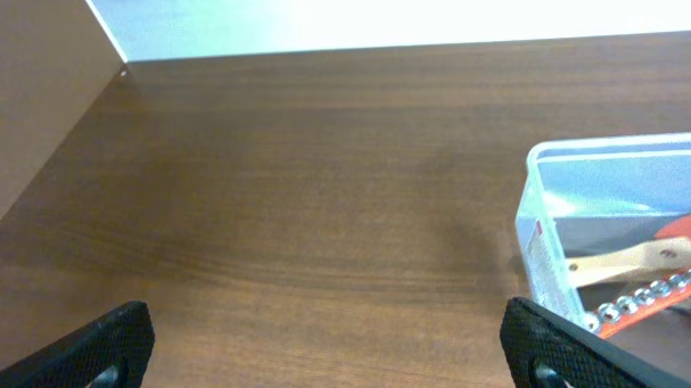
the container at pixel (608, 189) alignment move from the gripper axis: Right by 0.256m, down by 0.077m
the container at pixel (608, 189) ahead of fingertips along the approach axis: 0.232m
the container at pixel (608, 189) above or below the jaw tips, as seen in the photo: Above
